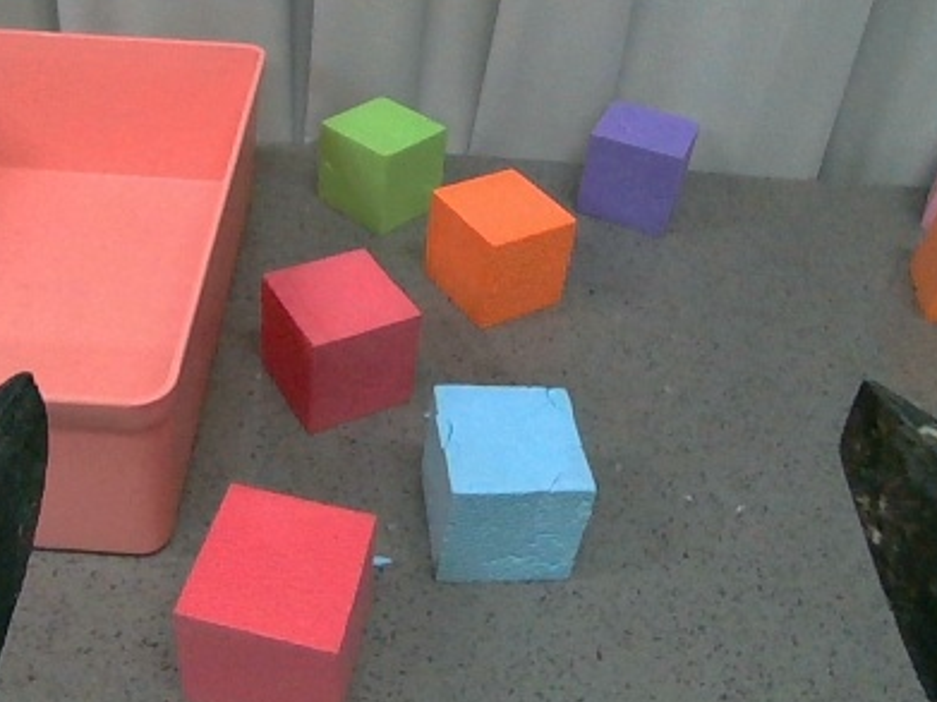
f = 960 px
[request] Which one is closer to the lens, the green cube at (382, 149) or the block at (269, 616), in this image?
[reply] block
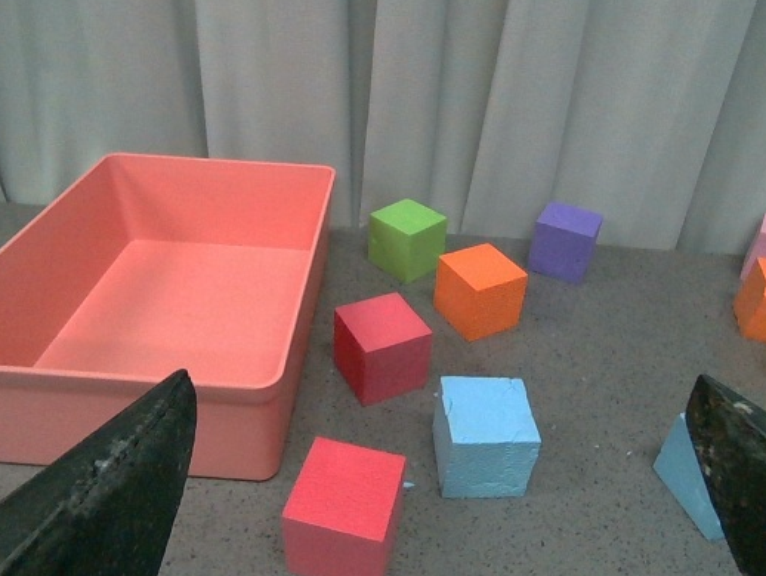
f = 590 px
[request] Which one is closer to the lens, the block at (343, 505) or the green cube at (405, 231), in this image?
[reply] block
